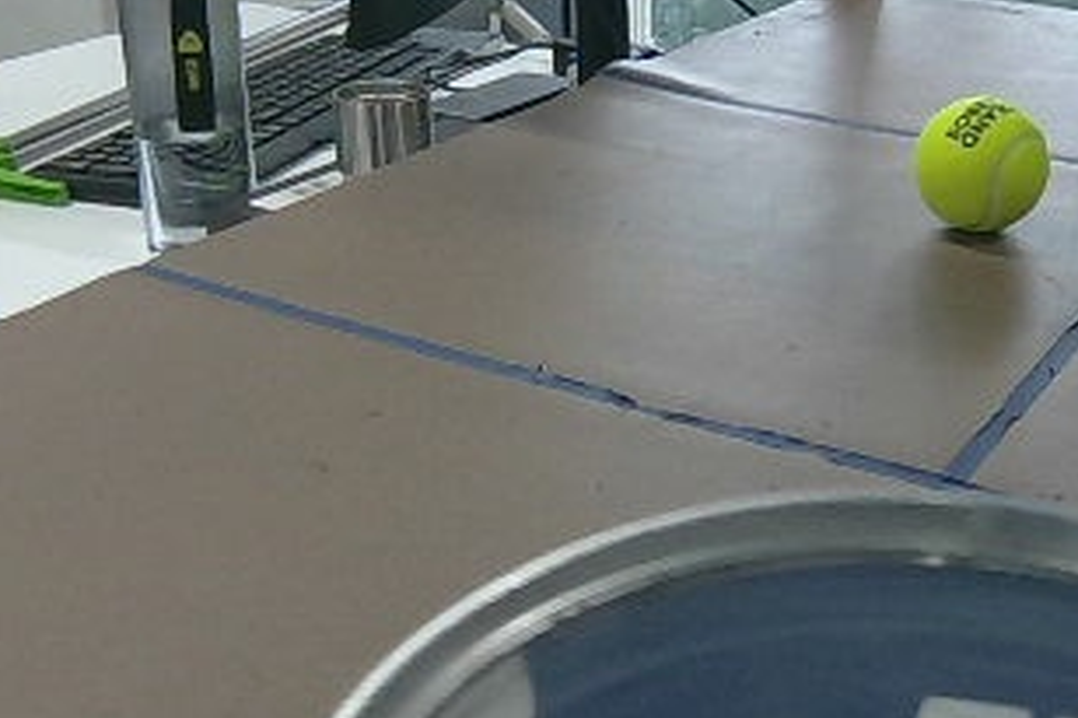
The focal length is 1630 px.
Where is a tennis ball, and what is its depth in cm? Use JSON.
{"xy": [981, 155], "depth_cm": 78.3}
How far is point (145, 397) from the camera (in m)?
0.62
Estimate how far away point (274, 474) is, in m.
0.57
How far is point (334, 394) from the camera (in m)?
0.63
